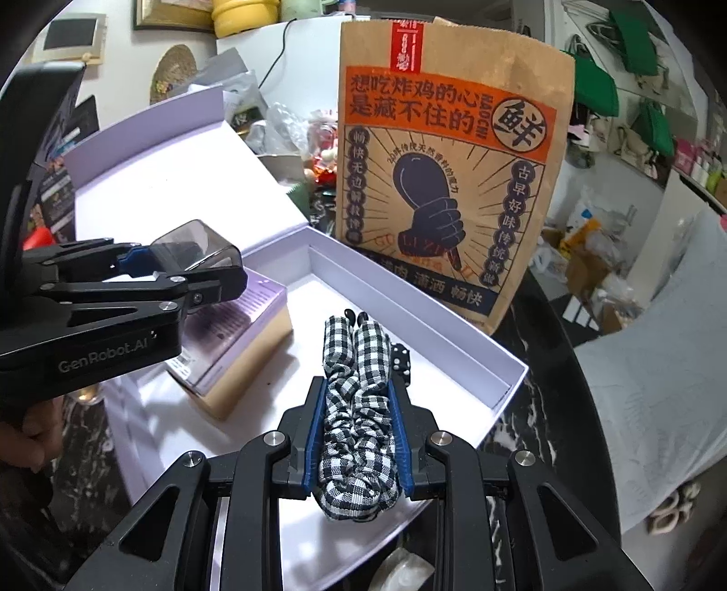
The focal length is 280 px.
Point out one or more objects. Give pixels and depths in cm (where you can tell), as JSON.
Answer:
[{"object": "tan block", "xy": [241, 366]}, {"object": "brown paper bag", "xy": [448, 173], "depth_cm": 16.1}, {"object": "black-and-white checked scrunchie", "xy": [357, 409], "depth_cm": 10.1}]

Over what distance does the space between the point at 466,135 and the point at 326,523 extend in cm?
24.7

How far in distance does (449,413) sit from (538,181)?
16.4 cm

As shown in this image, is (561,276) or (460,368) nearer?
(460,368)

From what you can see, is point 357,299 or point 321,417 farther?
point 357,299

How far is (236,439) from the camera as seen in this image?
0.544 ft

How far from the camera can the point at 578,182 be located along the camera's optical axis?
4.278 feet

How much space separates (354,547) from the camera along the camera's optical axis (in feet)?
0.39

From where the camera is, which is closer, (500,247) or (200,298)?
(200,298)

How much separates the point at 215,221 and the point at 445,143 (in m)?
0.20

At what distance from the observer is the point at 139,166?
0.22m

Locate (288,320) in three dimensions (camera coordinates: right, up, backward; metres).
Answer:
(-0.056, -0.008, -0.220)

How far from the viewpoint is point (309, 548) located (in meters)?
0.12

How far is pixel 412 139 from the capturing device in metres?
0.16

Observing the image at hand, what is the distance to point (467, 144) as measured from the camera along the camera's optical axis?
0.462 ft

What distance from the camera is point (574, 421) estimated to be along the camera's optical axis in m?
0.16

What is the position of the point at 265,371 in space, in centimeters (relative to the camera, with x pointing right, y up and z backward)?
(-7.2, -4.7, -20.6)

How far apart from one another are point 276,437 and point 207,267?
0.09m
